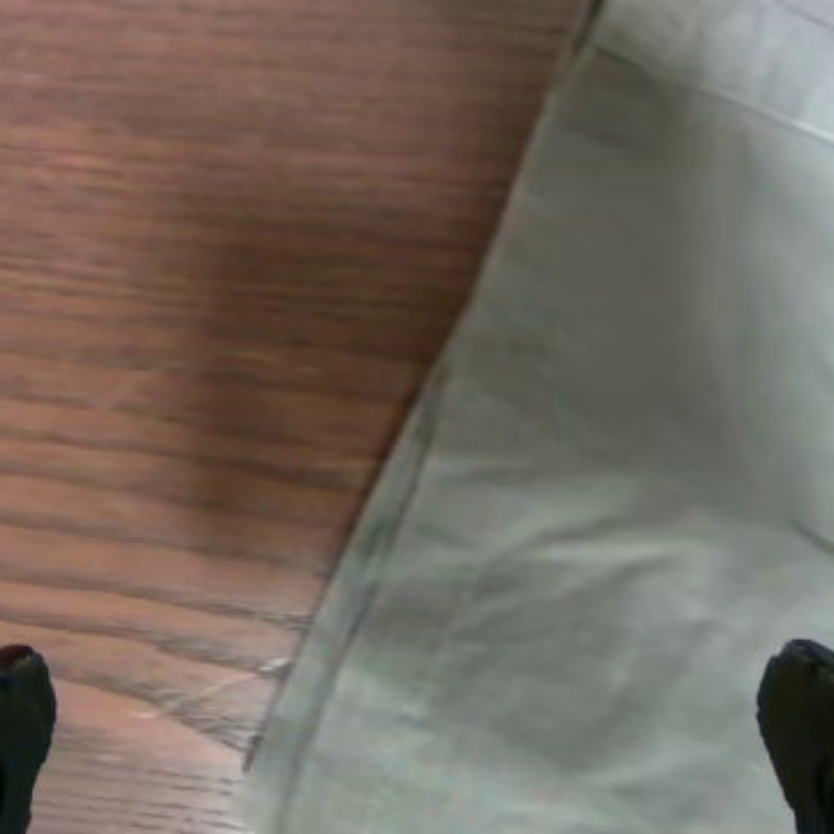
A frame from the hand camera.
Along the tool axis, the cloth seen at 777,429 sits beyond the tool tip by 3.1 in.
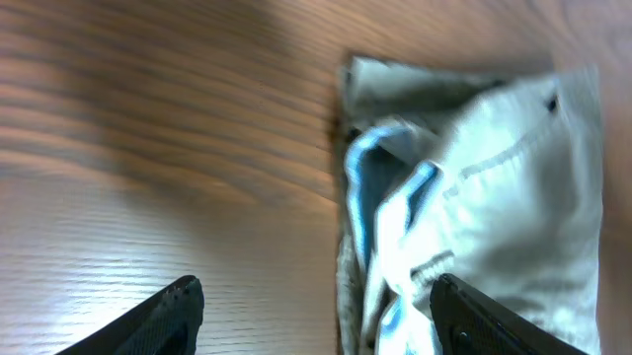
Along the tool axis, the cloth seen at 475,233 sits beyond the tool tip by 5.3 in.
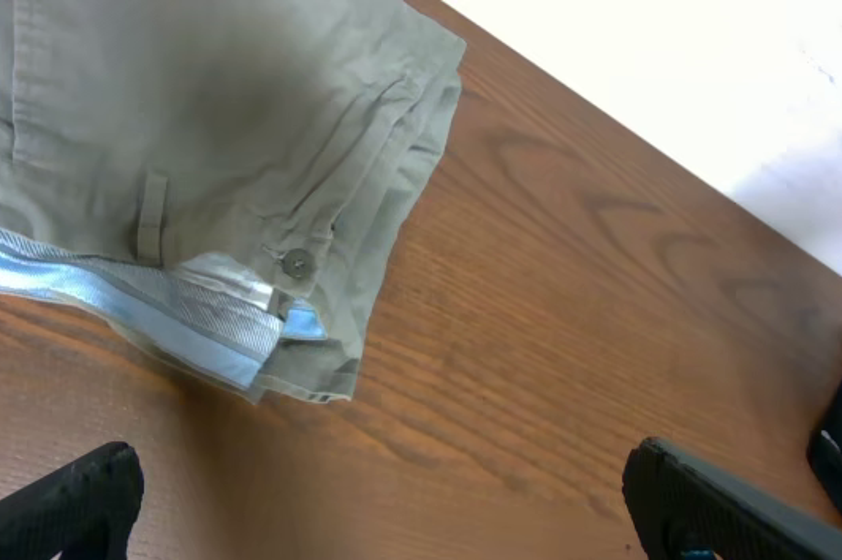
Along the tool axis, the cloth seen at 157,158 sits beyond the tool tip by 7.7 in.
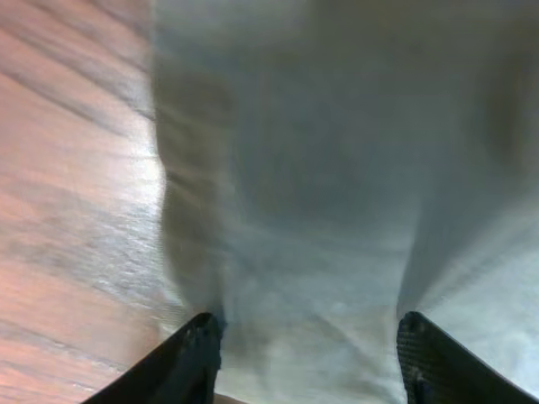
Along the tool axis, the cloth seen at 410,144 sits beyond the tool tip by 0.5 in.
